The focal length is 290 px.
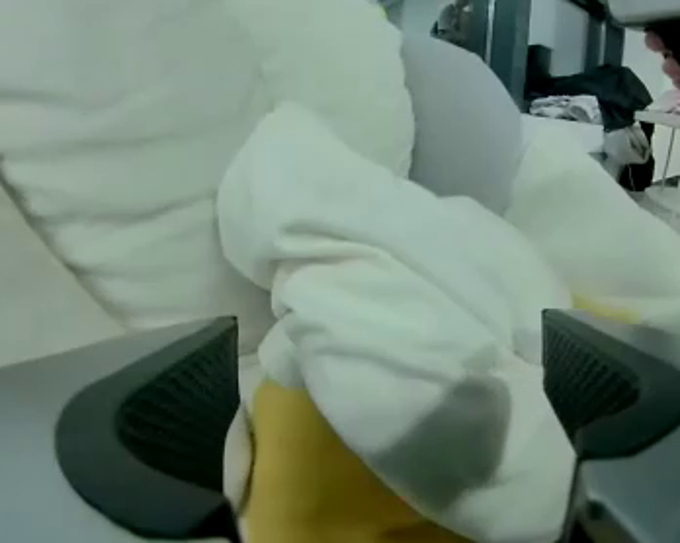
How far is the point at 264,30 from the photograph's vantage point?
20.1 cm

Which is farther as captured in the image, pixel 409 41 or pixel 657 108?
pixel 657 108

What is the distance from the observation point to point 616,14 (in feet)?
0.282

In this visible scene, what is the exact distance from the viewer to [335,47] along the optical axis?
0.233 metres

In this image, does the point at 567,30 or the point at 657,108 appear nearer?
the point at 657,108

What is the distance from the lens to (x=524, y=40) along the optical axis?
2.129 ft

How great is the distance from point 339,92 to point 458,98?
177mm

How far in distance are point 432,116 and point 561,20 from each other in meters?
1.809

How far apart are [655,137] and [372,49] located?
1662mm

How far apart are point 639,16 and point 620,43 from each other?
1.742m

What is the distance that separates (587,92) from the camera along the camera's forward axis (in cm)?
66.0

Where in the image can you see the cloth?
(409, 272)

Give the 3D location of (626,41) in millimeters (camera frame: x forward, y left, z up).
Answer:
(749, -1461, 1090)

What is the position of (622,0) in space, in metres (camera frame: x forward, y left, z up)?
(0.076, -0.171, 0.155)

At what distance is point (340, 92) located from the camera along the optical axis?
24.4 cm

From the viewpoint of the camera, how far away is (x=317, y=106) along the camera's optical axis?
0.236m

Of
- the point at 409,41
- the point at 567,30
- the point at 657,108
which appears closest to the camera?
the point at 409,41

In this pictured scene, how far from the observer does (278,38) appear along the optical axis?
8.15 inches
